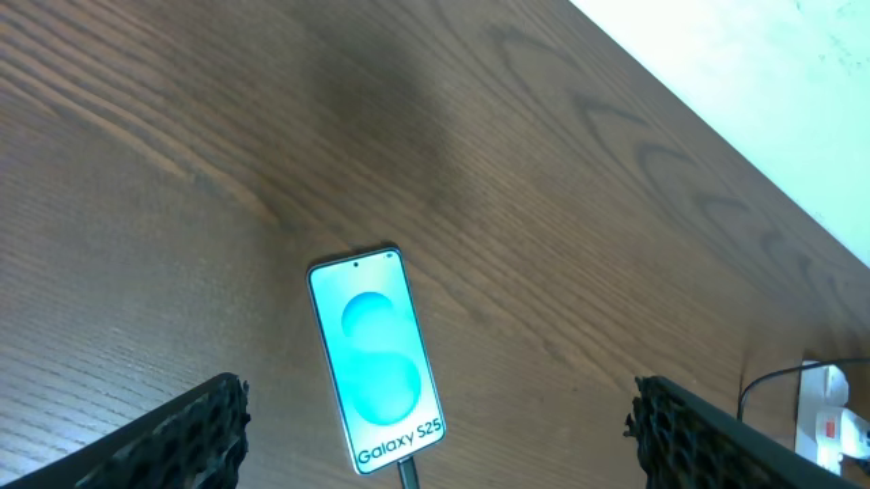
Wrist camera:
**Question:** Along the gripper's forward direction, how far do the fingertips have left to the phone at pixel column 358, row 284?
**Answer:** 19.6 cm

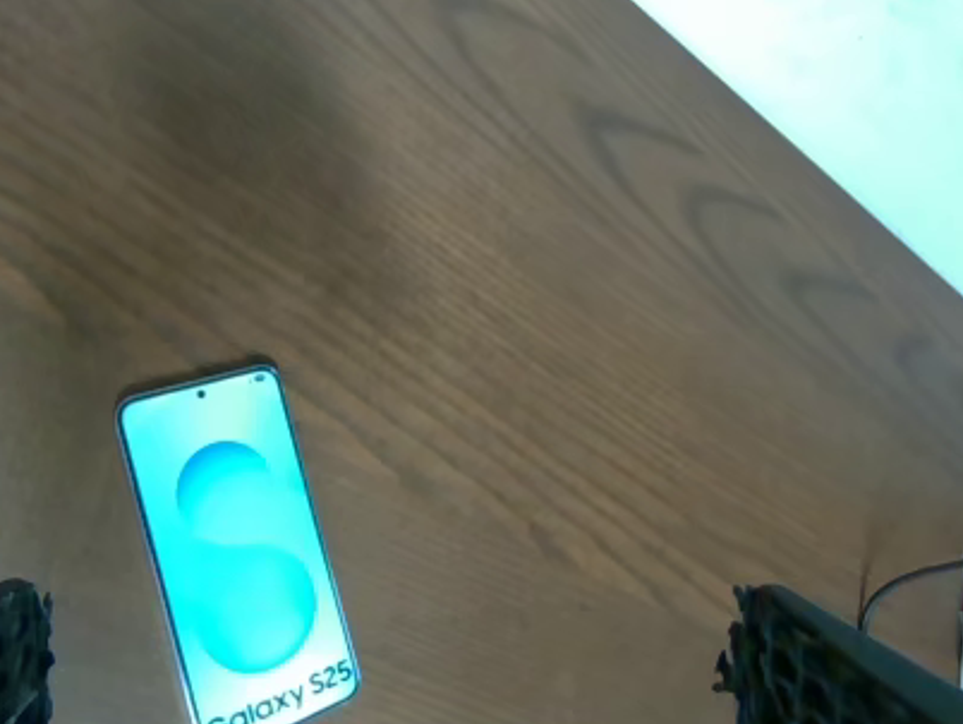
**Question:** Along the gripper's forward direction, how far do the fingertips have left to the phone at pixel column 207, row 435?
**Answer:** 19.7 cm

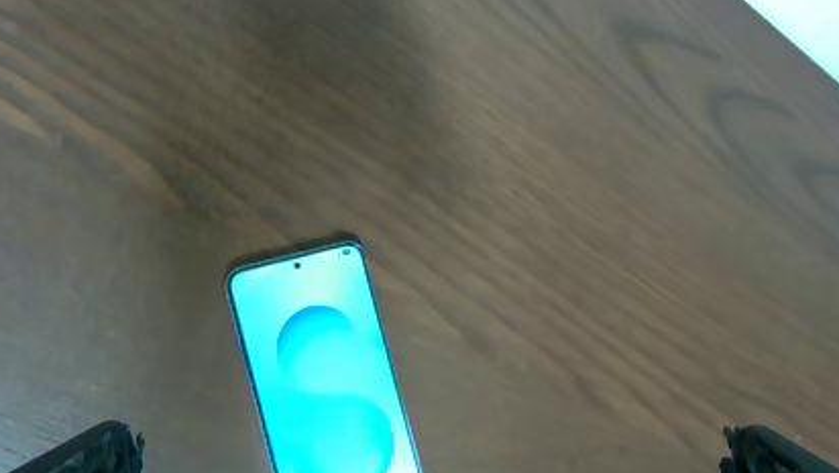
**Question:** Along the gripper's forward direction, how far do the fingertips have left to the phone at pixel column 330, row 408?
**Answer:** 17.5 cm

